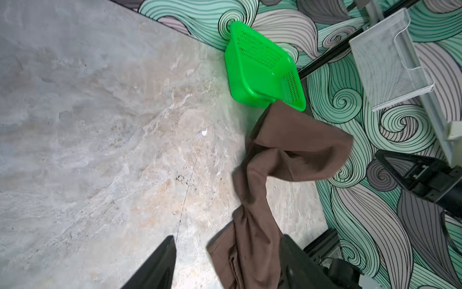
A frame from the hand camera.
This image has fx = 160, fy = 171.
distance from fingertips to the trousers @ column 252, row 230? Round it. 35 cm
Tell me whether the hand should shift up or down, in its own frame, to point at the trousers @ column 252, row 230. down
